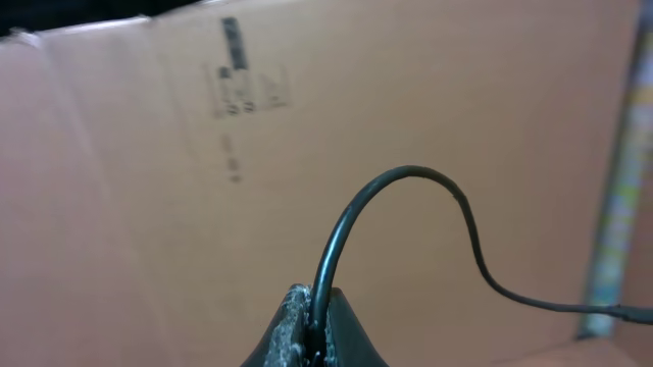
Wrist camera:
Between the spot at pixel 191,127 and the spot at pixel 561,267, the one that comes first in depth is the spot at pixel 191,127.
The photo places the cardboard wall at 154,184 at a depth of 47.0 centimeters.
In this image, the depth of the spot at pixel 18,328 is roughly 51.8 centimeters.
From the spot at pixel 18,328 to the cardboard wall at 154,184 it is 33.4 centimeters.
